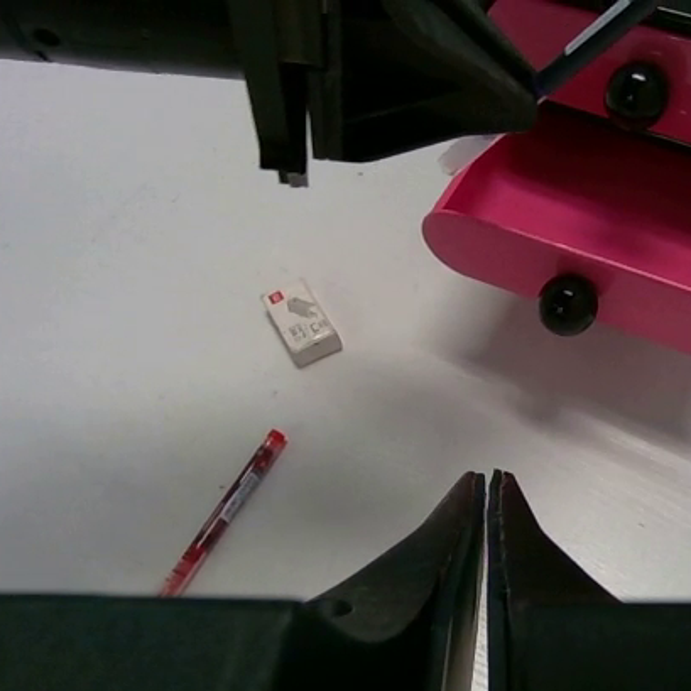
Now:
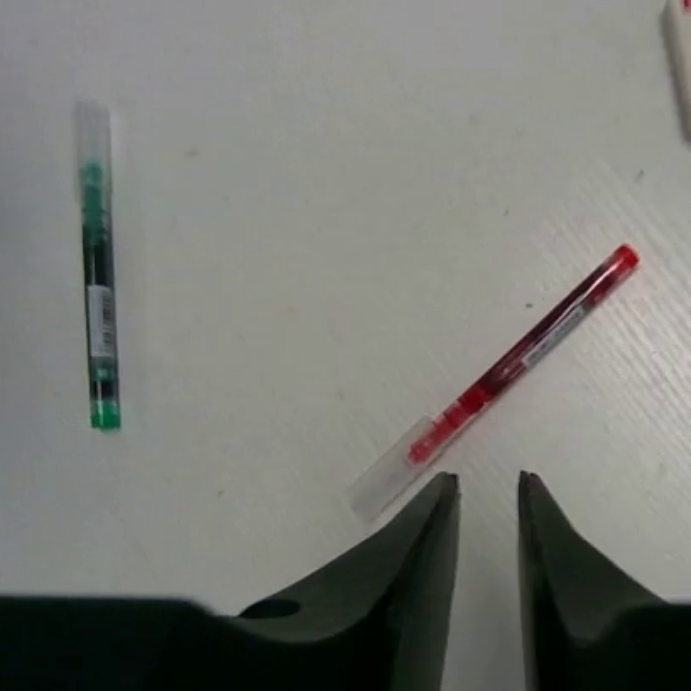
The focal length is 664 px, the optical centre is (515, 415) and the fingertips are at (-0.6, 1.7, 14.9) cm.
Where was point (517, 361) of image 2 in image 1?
[218, 518]
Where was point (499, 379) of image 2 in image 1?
[208, 533]
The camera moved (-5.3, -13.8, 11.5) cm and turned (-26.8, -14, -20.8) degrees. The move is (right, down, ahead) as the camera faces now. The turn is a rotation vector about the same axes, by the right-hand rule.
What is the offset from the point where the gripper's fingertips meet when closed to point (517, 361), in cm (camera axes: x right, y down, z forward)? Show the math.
In image 1: (218, 518)
Lens distortion: small
Corrected for the turn = (218, 518) rotated by (26.8, 14, 20.8) degrees = (423, 124)
Disparity in y = 124 - 361 = -237 px
Pixels from centre = 124 - 415 = -291 px
Depth = (focal length * move down - pixels from centre * move ahead) / disparity = (664 * (-13.8) - (-291) * 11.5) / (-237) = (-9163.2 - (-3346.5)) / (-237) = -5816.7 / (-237) = 24.5 cm
Right of the camera = (x - centre x) * depth / focal length = (517 - 515) * 24.5 / 664 = 0.1 cm
Down from the camera = (y - centre y) * depth / focal length = (361 - 415) * 24.5 / 664 = -2.0 cm
From the fingertips = (right, down, depth) - fingertips = (0.1, -2.0, 24.5) - (-0.6, 1.7, 14.9) = (0.7, -3.7, 9.6) cm
Would closing now pinch that exact spot? no
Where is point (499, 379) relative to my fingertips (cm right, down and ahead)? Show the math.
In image 1: (208, 533)
Lens distortion: small
Corrected for the turn = (208, 533) rotated by (26.8, 14, 20.8) degrees = (411, 136)
Disparity in y = 136 - 379 = -243 px
Pixels from centre = 136 - 415 = -279 px
Depth = (focal length * move down - pixels from centre * move ahead) / disparity = (664 * (-13.8) - (-279) * 11.5) / (-243) = (-9163.2 - (-3208.5)) / (-243) = -5954.7 / (-243) = 24.5 cm
Right of the camera = (x - centre x) * depth / focal length = (499 - 515) * 24.5 / 664 = -0.6 cm
Down from the camera = (y - centre y) * depth / focal length = (379 - 415) * 24.5 / 664 = -1.3 cm
From the fingertips = (right, down, depth) - fingertips = (-0.6, -1.3, 24.5) - (-0.6, 1.7, 14.9) = (0.0, -3.0, 9.6) cm
Would closing now pinch that exact spot? no
